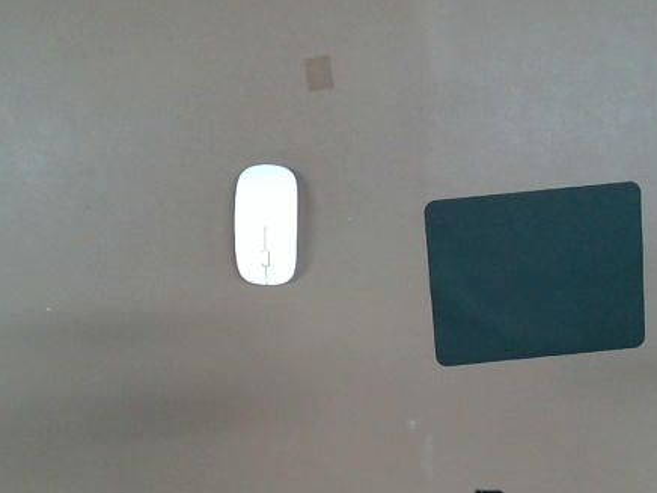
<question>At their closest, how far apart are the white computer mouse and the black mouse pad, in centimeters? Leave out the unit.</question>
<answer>12.0</answer>
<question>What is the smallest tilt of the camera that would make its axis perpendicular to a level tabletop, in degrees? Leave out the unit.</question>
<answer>6</answer>
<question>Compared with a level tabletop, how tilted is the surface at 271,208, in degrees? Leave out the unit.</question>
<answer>1</answer>
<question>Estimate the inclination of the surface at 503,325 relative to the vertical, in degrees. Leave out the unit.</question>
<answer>90</answer>
